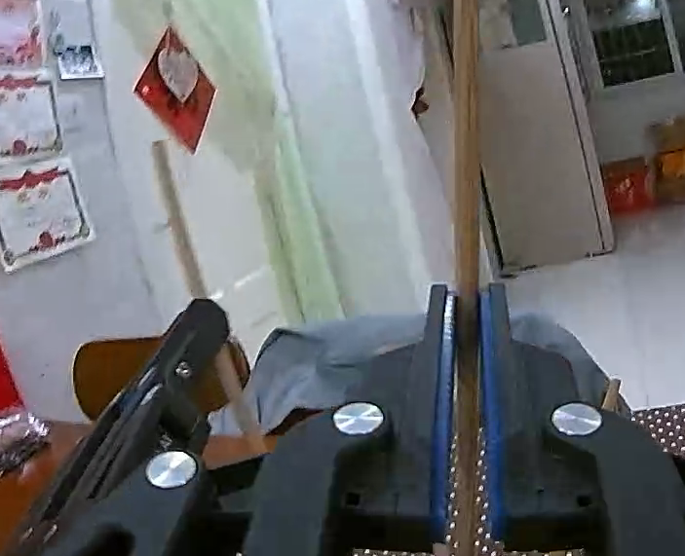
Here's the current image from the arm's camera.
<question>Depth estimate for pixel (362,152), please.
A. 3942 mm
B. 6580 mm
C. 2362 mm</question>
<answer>C</answer>
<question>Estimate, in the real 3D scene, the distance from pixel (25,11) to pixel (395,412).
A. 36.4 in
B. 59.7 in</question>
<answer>B</answer>
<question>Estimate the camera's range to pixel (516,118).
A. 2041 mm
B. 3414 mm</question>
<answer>B</answer>
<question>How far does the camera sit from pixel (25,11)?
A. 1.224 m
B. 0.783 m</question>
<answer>A</answer>
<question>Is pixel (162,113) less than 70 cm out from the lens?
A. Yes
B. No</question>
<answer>B</answer>
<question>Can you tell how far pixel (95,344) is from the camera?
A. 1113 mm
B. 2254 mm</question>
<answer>A</answer>
